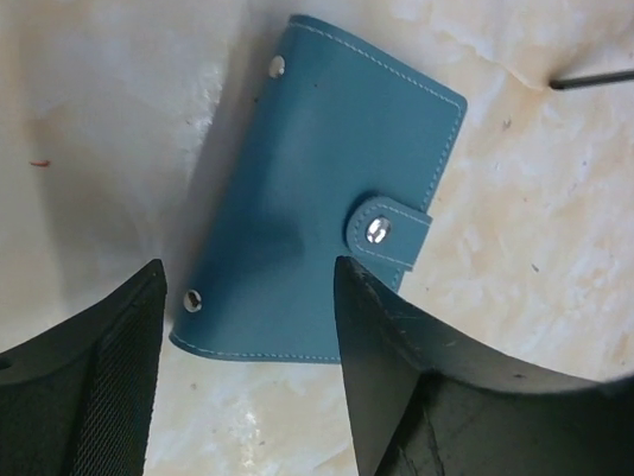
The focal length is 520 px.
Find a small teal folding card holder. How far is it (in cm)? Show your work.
Location: (350, 137)
Opposite edges: (269, 360), (385, 53)
Size in pixels = sqrt((385 - 269)^2 + (360 - 53)^2) = 328 px
True size: about 10.4 cm
Distance from the camera = focal length * true size / size in pixels = 520 * 10.4 / 328 = 16.5 cm
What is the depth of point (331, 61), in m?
0.149
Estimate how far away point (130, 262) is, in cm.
15.5
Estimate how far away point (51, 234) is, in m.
0.142
